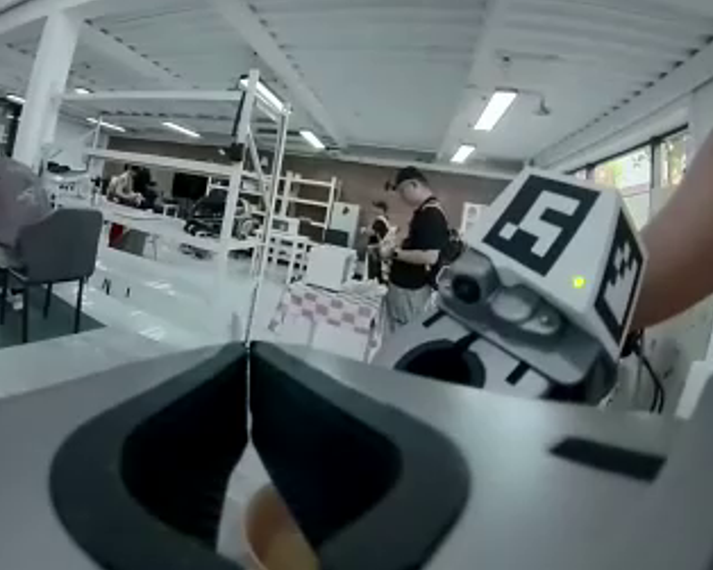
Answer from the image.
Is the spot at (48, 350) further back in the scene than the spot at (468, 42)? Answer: no
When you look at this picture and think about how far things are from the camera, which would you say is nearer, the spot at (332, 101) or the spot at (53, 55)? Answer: the spot at (53, 55)
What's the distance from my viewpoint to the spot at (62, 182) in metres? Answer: 1.97 meters
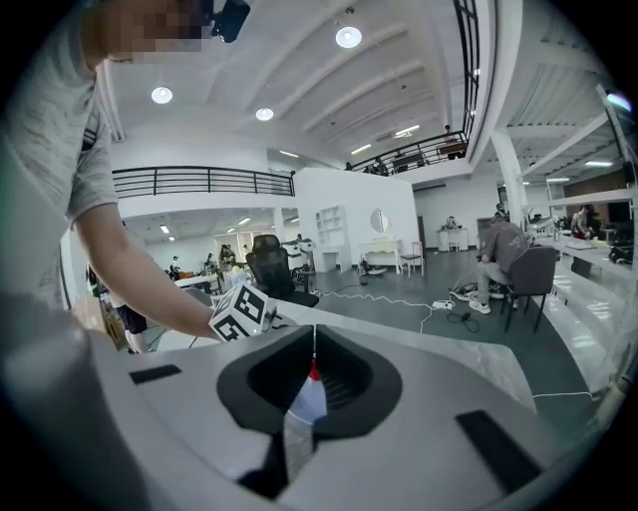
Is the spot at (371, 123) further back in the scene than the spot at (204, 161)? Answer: yes
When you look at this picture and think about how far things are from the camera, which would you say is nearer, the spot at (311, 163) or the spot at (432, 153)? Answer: the spot at (432, 153)
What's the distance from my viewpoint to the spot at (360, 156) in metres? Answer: 7.57 meters
